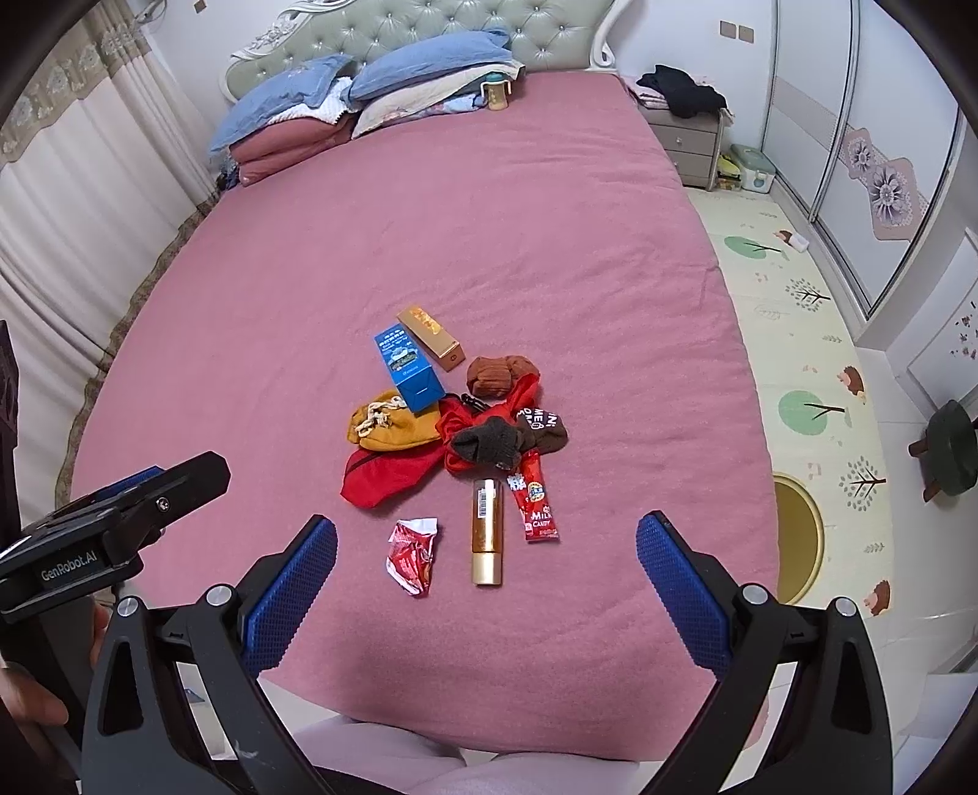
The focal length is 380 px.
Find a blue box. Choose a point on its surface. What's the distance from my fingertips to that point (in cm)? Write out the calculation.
Where the fingertips would meet: pixel (490, 513), depth ~ 12.9 cm
Blue box: pixel (412, 373), depth ~ 40.7 cm
Ahead = object depth - fingertip depth = 40.7 - 12.9 = 27.8 cm
Right of the fingertips ~ -8.3 cm
Down from the fingertips ~ -7.6 cm
Total distance = sqrt(ahead**2 + right**2 + down**2) = sqrt(27.8**2 + (-8.3)**2 + (-7.6)**2) = 30.0 cm
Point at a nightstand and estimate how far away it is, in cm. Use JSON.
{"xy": [691, 142], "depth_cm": 116.4}
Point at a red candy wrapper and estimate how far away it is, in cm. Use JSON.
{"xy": [527, 487], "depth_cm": 40.7}
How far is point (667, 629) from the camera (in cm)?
31.6
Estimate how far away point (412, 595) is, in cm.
38.7
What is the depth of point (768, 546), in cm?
33.5
